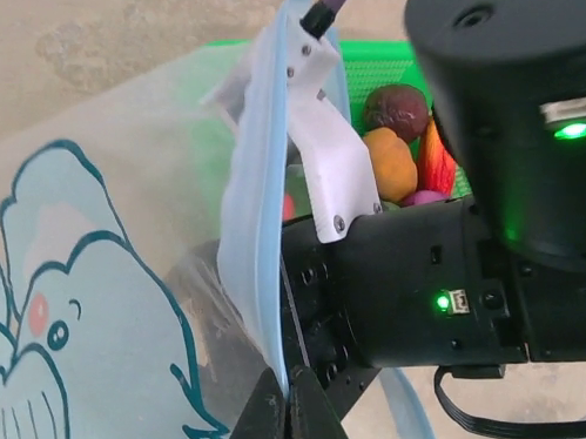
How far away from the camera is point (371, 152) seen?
20.57 inches

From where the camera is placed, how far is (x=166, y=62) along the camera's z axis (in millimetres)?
501

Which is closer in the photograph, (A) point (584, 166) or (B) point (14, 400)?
(A) point (584, 166)

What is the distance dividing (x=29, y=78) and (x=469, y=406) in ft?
1.921

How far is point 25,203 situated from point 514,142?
39.9 centimetres

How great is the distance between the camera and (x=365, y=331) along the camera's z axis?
15.5 cm

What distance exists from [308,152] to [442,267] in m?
0.058

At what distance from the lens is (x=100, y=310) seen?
1.211 feet

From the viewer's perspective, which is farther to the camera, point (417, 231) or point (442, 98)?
point (417, 231)

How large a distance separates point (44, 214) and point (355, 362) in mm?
329

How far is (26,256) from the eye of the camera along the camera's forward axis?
0.369 meters

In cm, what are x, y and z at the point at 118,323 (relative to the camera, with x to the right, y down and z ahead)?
(-14.3, 8.5, 36.8)

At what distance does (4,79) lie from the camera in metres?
0.417

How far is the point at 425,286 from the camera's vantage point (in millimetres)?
140

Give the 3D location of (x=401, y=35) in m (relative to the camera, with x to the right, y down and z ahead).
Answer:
(0.163, -0.278, 0.702)

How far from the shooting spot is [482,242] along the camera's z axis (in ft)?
0.435

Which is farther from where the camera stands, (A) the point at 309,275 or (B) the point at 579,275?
(A) the point at 309,275

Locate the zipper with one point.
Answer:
(258, 187)
